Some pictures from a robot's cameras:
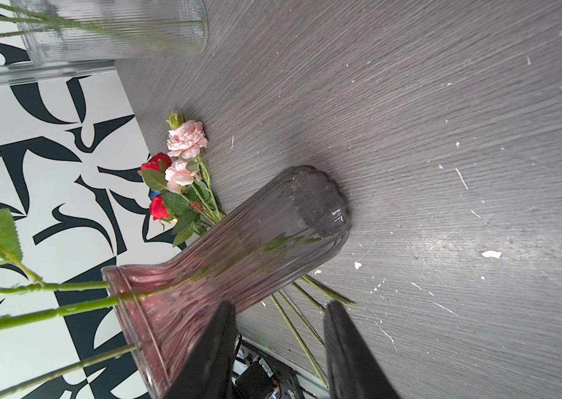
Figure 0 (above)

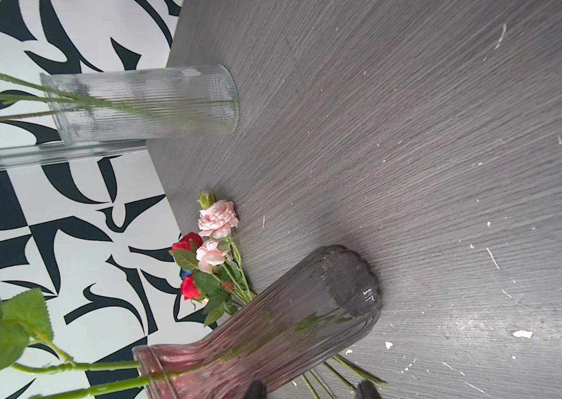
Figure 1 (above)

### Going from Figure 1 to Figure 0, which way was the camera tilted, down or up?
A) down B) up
A)

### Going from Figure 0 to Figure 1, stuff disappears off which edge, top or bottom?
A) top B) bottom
B)

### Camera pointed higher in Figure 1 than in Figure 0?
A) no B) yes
B)

